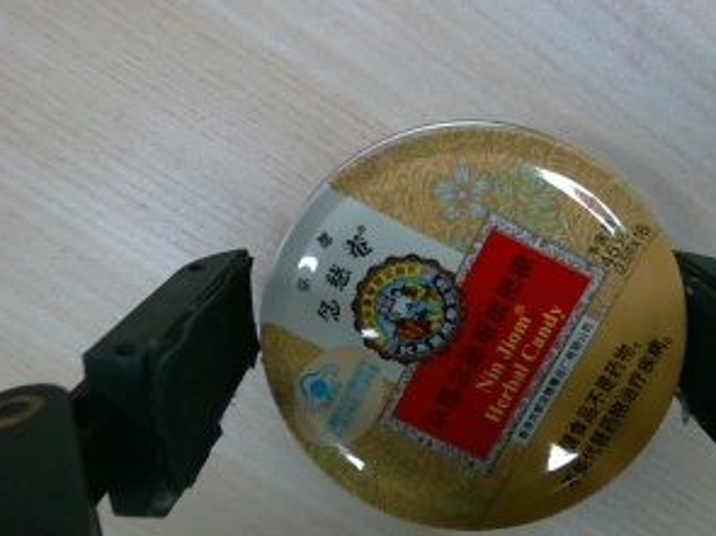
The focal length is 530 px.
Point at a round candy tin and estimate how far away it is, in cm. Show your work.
Location: (474, 314)
Edges: (263, 326), (683, 326)
Size in pixels = 683 - 263 = 420 px
Real size ≈ 5.9 cm
Distance = focal length × real size / size in pixels = 530 × 5.9 / 420 = 7.4 cm
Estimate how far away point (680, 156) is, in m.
0.103
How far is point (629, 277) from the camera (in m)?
0.071
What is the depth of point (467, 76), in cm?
10.2
